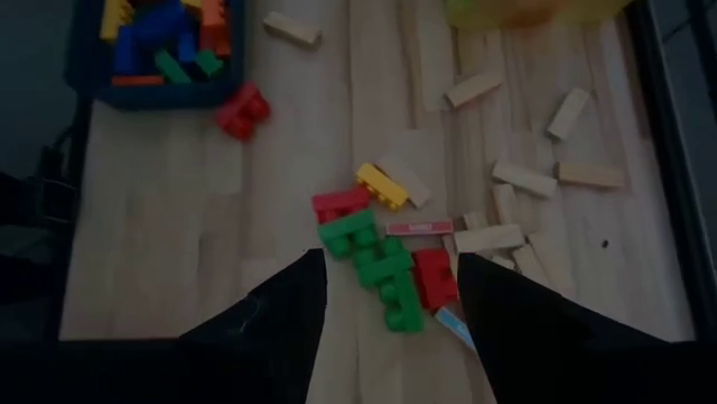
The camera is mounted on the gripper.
- I'd like the distance from the camera to the spot at pixel (226, 314).
- Roughly 0.068 m.
- From where the camera stands, is the spot at pixel (509, 86) or the spot at pixel (459, 231) closer?
- The spot at pixel (459, 231).
- Tell me the distance between the camera and the spot at pixel (45, 303).
- Roughly 0.415 m.
- How long would a straight line from the spot at pixel (225, 62) to the spot at pixel (509, 86) be?
- Roughly 0.368 m.
- Range to the spot at pixel (225, 62)?
- Roughly 0.455 m.
- How much distance lies between the spot at pixel (226, 314) and the spot at pixel (459, 231), point to point?
- Roughly 0.367 m.
- How much distance separates the camera from the spot at pixel (300, 94)?
- Roughly 0.476 m.
